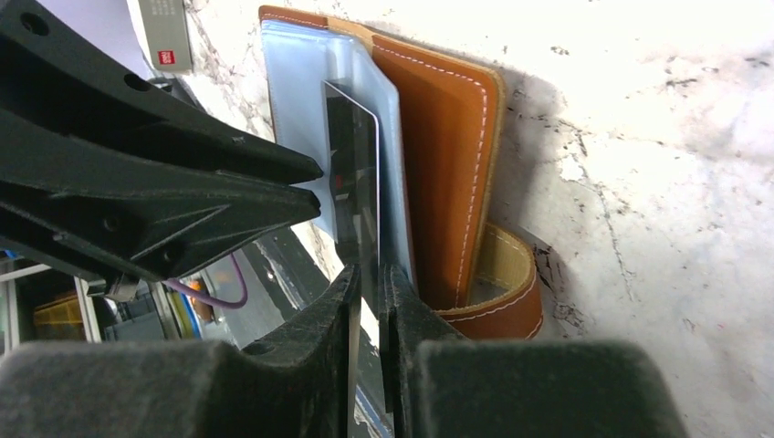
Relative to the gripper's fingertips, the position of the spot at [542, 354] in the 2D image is lower.
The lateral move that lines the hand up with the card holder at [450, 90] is 23 millimeters to the right.
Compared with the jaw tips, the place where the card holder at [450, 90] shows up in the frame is higher.
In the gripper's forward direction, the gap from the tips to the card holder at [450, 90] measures 12 millimeters.
